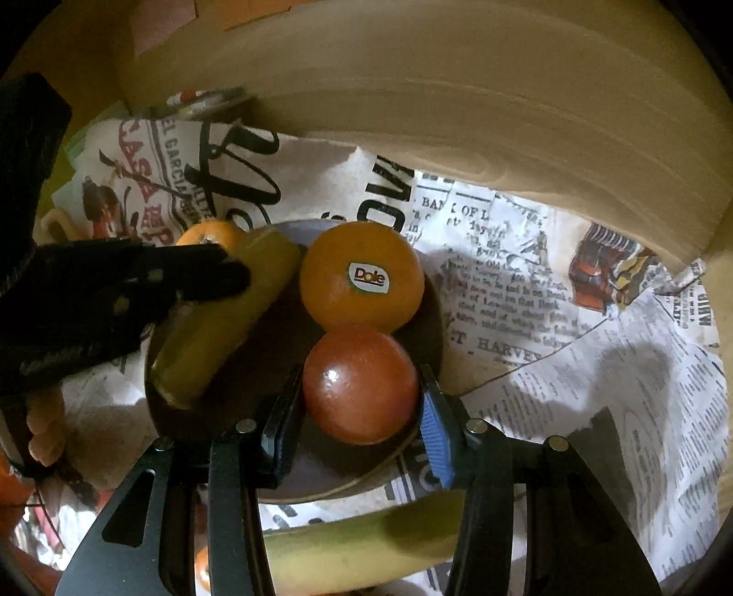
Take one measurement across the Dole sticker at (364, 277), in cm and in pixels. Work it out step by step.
Real size ≈ 1.9 cm
Edges: (348, 275), (390, 281)
Size in the image = √((390 - 348)² + (281 - 275)²) = 42 px
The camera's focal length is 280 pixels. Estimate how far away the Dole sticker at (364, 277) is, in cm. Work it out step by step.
Distance from the camera = focal length · real size / size in the image = 280 · 1.9 / 42 = 12.7 cm
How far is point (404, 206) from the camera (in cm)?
23.5
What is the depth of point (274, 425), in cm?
7.6
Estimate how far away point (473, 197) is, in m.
0.221
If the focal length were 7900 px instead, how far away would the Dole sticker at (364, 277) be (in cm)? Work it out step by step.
Distance from the camera = focal length · real size / size in the image = 7900 · 1.9 / 42 = 357.4 cm
